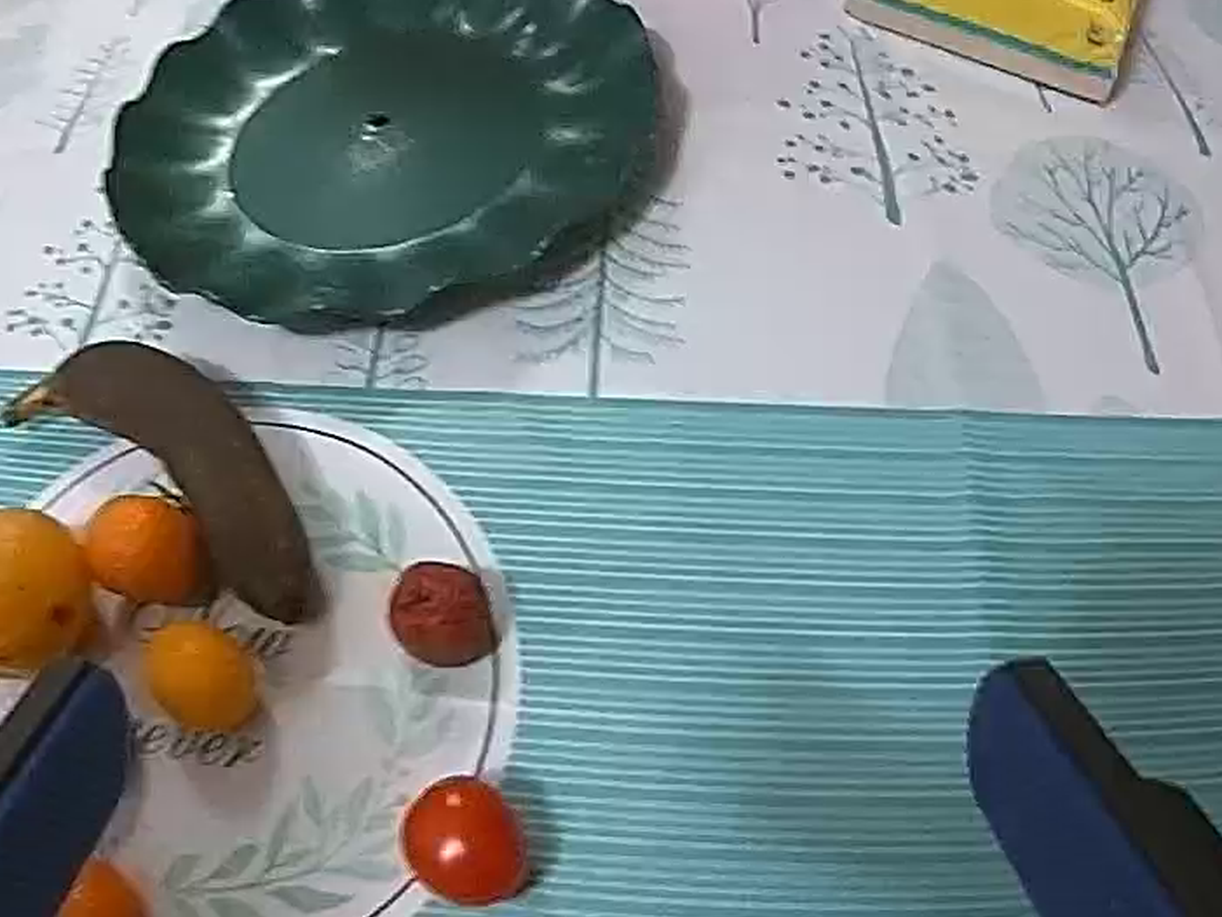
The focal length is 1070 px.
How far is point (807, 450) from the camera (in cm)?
34.8
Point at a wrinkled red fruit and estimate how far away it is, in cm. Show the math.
Position in the image: (441, 623)
Endpoints: (431, 562), (449, 667)
Size in pixels = sqrt((449 - 431)^2 + (667 - 562)^2) = 107 px
Actual size: about 3.2 cm
Depth = focal length * actual size / size in pixels = 1070 * 3.2 / 107 = 32.0 cm
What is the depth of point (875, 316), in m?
0.378
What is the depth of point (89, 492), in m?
0.363
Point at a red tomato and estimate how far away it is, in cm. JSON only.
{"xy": [461, 835], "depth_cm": 25.7}
